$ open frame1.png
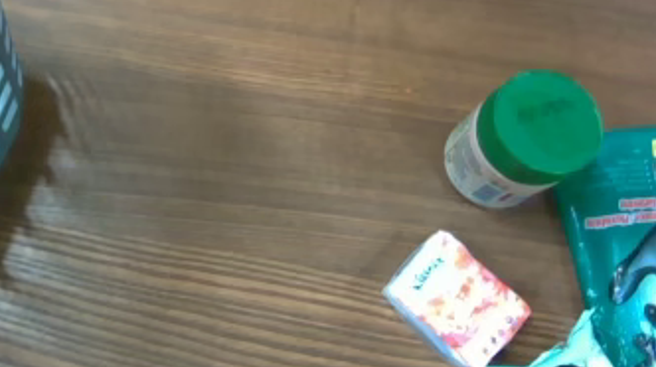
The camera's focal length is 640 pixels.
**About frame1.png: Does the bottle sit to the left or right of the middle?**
Right.

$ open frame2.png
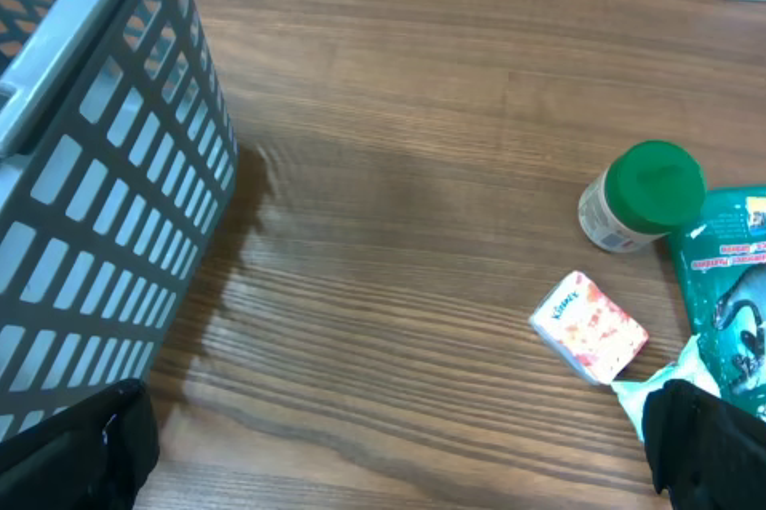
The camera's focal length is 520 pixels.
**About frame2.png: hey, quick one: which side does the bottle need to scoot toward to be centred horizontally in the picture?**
Left.

